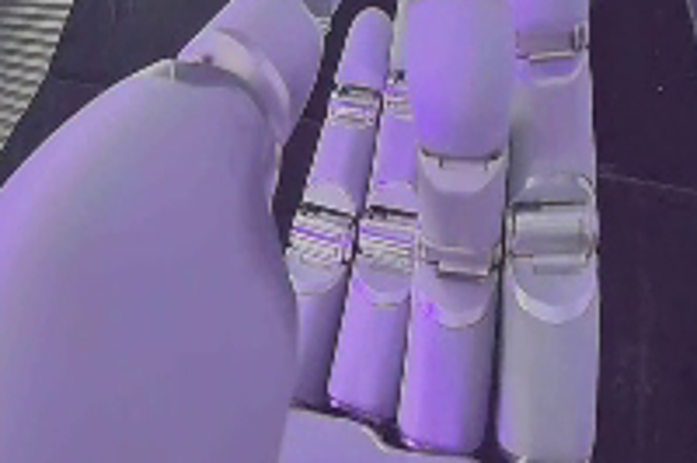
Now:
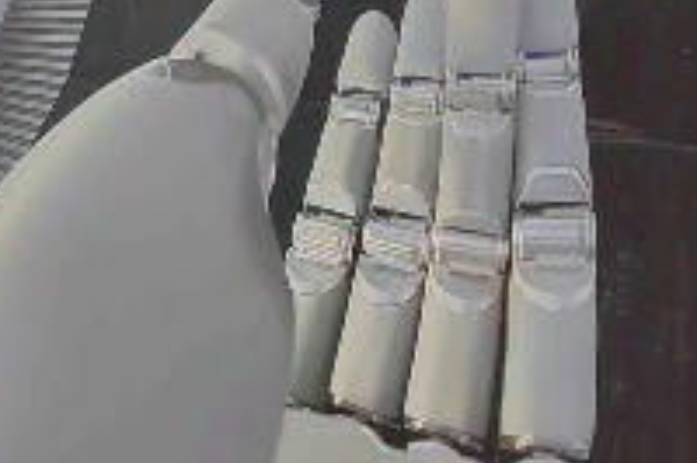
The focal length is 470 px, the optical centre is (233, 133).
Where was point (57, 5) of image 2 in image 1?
[38, 2]
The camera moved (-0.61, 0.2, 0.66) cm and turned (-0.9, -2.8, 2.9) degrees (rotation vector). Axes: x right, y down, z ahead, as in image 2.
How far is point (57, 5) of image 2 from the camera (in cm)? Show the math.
Same point in image 1: (38, 2)
Lens distortion: too large to triangulate
Depth ≈ 123.8 cm
